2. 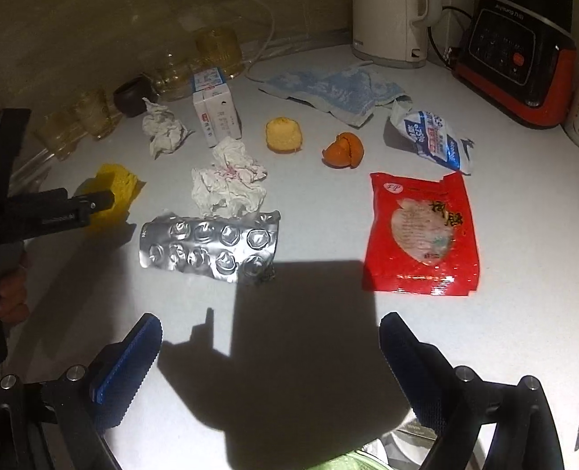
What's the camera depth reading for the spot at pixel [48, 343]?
Maybe 17.7 cm.
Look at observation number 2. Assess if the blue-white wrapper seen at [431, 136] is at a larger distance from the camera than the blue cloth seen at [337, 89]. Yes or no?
no
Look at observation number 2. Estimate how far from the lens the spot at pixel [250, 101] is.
36.1 cm, roughly.
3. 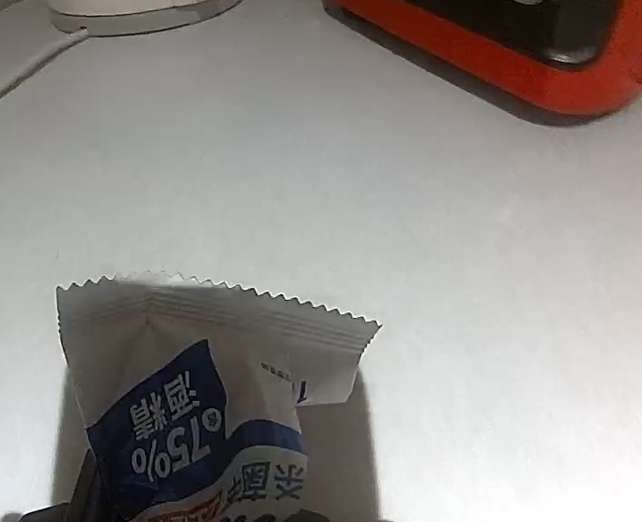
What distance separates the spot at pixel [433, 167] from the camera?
Roughly 25.0 cm.
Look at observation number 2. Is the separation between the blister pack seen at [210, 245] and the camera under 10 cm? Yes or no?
no
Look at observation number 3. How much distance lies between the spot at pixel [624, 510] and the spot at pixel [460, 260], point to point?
11.0 cm or so.
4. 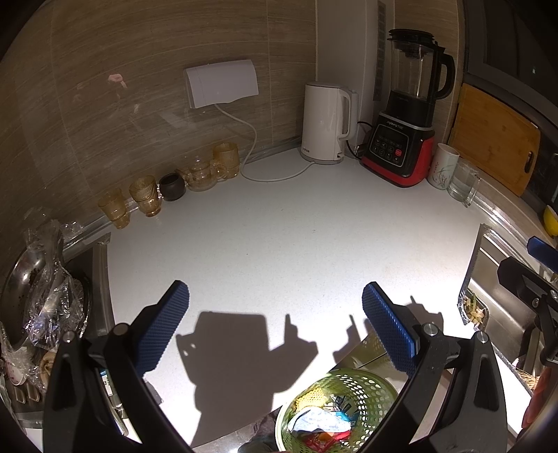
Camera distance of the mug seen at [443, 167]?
Around 50.2 cm.
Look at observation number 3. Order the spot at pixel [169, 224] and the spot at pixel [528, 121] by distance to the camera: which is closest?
The spot at pixel [169, 224] is the nearer one.
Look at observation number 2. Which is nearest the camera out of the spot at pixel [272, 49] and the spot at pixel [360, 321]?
Going with the spot at pixel [360, 321].
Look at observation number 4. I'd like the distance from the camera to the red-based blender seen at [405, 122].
46.3 cm.
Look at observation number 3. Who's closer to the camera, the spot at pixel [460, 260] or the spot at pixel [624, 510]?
The spot at pixel [624, 510] is closer.
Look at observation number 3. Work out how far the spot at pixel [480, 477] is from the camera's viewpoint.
Its depth is about 15.8 cm.
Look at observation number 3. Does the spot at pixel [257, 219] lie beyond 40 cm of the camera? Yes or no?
no
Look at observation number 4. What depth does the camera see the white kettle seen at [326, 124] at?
Roughly 56.4 cm from the viewpoint.
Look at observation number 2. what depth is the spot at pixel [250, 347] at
Approximately 17.2 cm.
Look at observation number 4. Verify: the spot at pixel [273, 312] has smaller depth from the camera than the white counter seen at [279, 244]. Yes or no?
yes
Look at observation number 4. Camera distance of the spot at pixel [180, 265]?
Estimated at 38.5 cm.
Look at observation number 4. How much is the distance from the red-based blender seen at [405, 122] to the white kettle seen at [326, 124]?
Approximately 23.4 cm.
